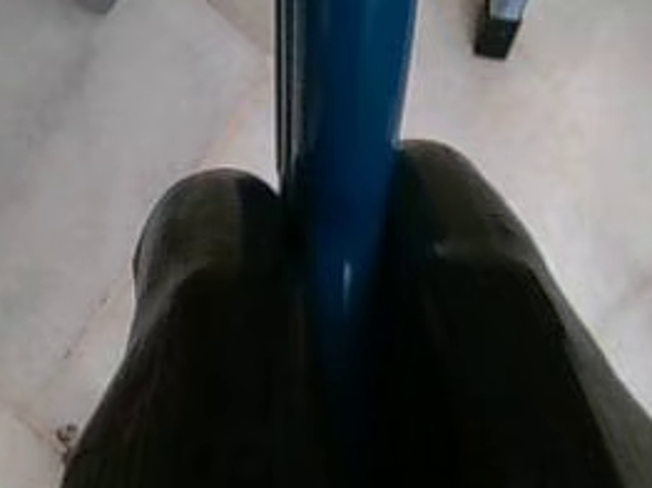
Operator: Now determine: the spot at (533, 140) or the spot at (135, 354), which is farther from the camera?
Robot: Between the spot at (533, 140) and the spot at (135, 354), the one lying at greater depth is the spot at (533, 140).
Operator: If I'm looking through this camera, how far away is the spot at (650, 217)?
Robot: The distance from the camera to the spot at (650, 217) is 67.2 cm.
Operator: Depth reading at the spot at (55, 21)?
Robot: In camera coordinates, the spot at (55, 21) has a depth of 62.6 cm.
Operator: Compute the depth of the spot at (103, 150) in camera coordinates.
Robot: In camera coordinates, the spot at (103, 150) has a depth of 62.9 cm.
